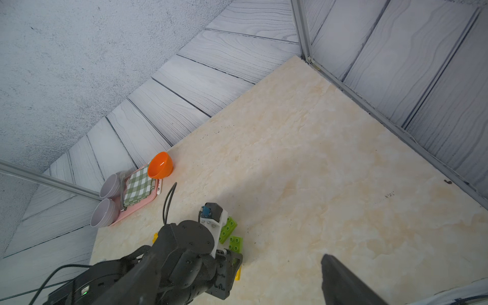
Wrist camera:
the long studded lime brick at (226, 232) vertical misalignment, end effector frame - 26.4 centimeters down.
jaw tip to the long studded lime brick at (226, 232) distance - 37.2 centimeters.
